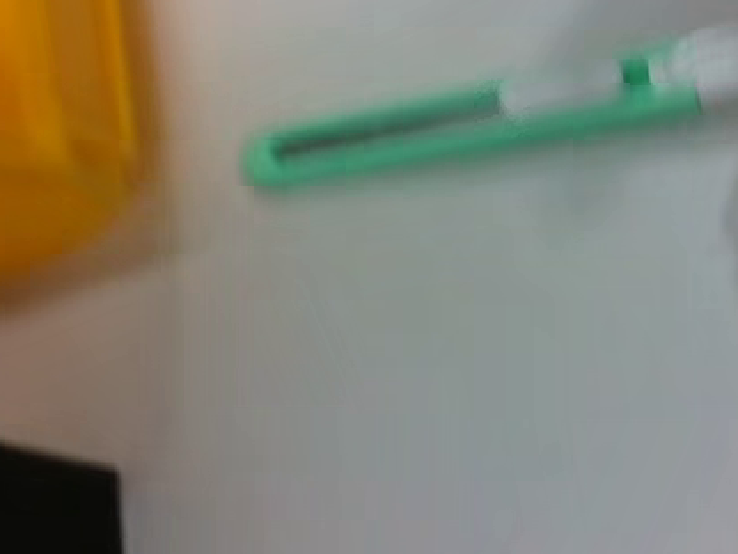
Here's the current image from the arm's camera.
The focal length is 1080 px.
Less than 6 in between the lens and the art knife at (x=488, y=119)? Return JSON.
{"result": false}
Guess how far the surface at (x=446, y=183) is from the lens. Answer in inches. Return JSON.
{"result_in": 10.5}
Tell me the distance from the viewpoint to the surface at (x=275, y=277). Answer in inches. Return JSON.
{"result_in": 11.0}
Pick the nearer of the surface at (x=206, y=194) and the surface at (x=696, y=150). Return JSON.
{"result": "surface at (x=696, y=150)"}
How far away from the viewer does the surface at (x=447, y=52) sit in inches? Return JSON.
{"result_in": 10.9}
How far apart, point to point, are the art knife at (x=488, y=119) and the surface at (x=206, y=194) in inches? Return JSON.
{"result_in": 3.2}
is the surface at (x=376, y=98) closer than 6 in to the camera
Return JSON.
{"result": false}
